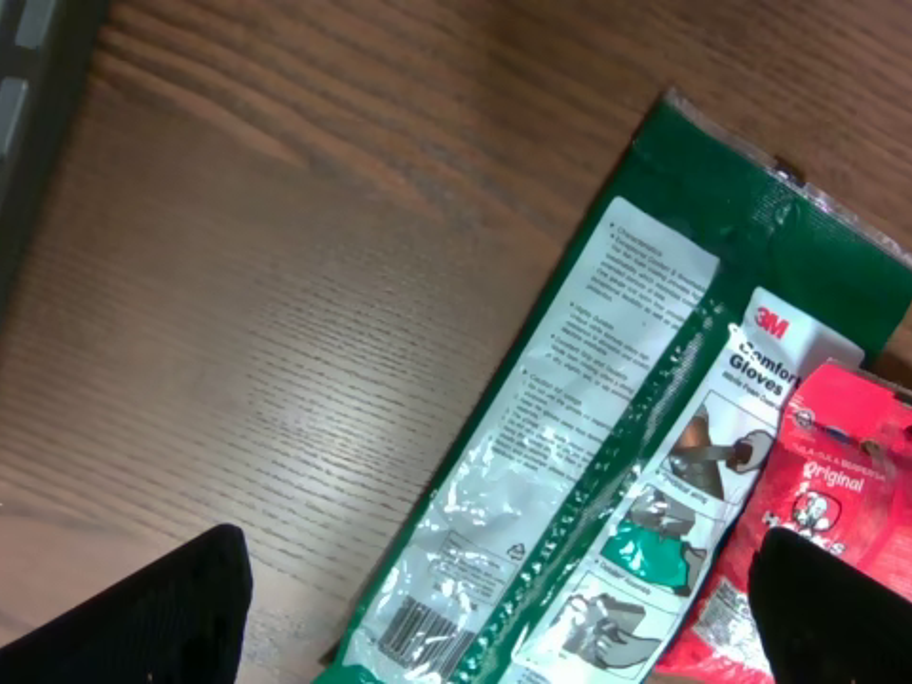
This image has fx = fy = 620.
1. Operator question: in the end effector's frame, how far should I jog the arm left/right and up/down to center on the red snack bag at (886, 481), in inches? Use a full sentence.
Move the gripper 6.3 inches to the right and 3.5 inches down.
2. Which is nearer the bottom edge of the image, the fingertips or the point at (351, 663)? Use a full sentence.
The point at (351, 663) is nearer the bottom of the image than the fingertips.
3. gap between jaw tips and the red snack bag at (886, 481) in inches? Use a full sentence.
The Euclidean distance from the gripper fingertips to the red snack bag is 8.8 inches.
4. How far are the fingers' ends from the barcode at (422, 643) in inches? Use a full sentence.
Right now, the barcode at (422, 643) is 8.4 inches from the gripper tips.
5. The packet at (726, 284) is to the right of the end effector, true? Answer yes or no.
Yes.
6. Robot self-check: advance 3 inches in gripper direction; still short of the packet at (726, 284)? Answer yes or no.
Yes.
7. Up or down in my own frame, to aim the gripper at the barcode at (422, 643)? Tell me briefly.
You'd move down.
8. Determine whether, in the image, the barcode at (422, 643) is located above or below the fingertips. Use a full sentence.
The barcode at (422, 643) appears below the fingertips in the image.
